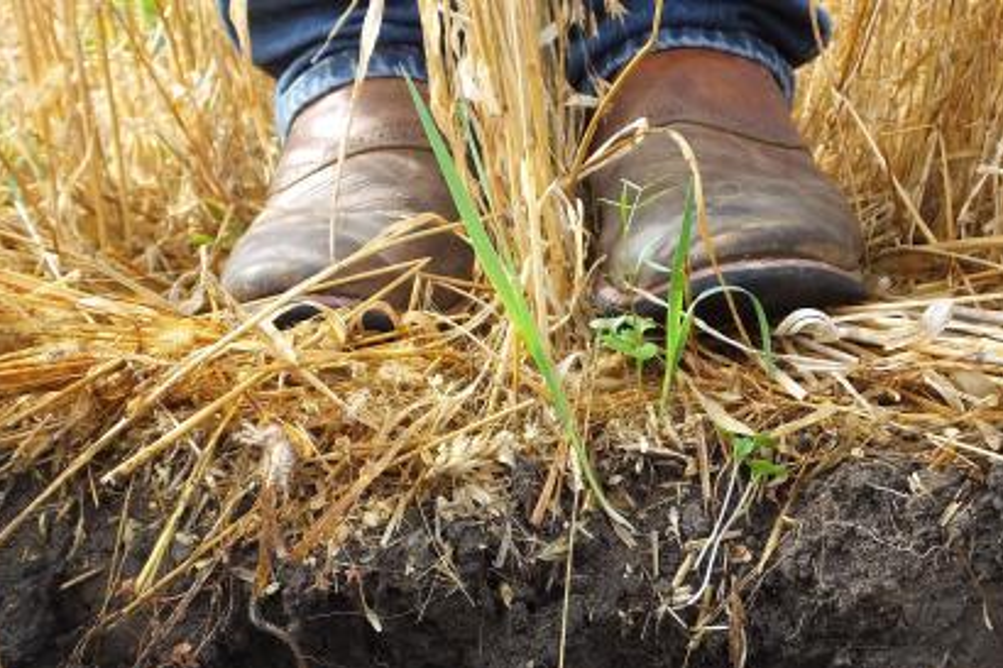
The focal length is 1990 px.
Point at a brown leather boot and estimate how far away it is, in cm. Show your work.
Location: (737, 184)
Opposite edges: (625, 84), (818, 304)
Apparent size = √((818 - 625)² + (304 - 84)²) = 293 px
True size ≈ 12.8 cm
Distance from the camera = focal length × true size / apparent size = 1990 × 12.8 / 293 = 86.9 cm
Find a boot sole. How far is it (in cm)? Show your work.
Location: (749, 280)
Opposite edges: (595, 302), (862, 282)
Apparent size = √((862 - 595)² + (302 - 282)²) = 268 px
True size ≈ 11.3 cm
Distance from the camera = focal length × true size / apparent size = 1990 × 11.3 / 268 = 83.9 cm
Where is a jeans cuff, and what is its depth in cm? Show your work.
Location: (703, 42)
Opposite edges: (593, 59), (786, 59)
Apparent size = 786 - 593 = 193 px
True size ≈ 9.1 cm
Distance from the camera = focal length × true size / apparent size = 1990 × 9.1 / 193 = 93.8 cm
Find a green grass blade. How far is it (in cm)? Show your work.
Location: (510, 299)
Opposite edges: (407, 79), (627, 529)
Apparent size = √((627 - 407)² + (529 - 79)²) = 501 px
True size ≈ 19.4 cm
Distance from the camera = focal length × true size / apparent size = 1990 × 19.4 / 501 = 77.1 cm
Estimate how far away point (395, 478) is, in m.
0.818
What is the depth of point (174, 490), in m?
0.829
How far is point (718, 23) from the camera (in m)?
0.933
